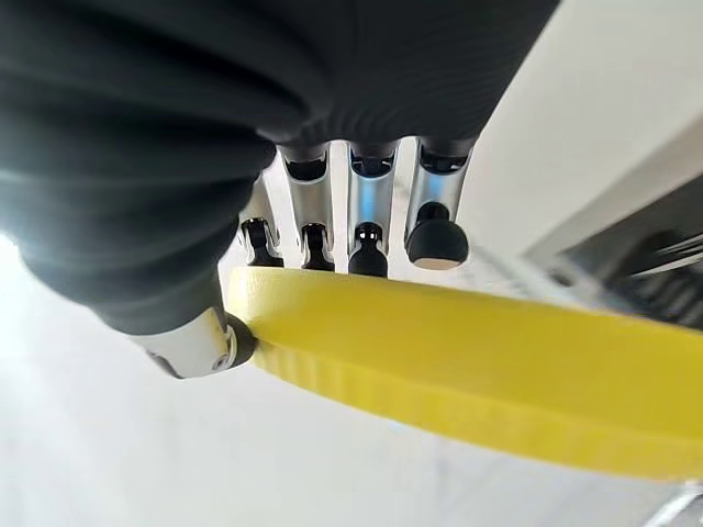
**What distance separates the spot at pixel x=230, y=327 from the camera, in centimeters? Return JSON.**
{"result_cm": 11.3}

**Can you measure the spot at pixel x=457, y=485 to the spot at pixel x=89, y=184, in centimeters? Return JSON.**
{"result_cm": 61.8}

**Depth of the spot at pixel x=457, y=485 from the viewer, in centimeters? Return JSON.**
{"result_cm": 52.8}

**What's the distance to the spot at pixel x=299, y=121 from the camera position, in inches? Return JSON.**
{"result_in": 2.5}

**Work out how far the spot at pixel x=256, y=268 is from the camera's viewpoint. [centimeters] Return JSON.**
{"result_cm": 12.7}

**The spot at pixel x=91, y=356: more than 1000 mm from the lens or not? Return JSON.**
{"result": false}

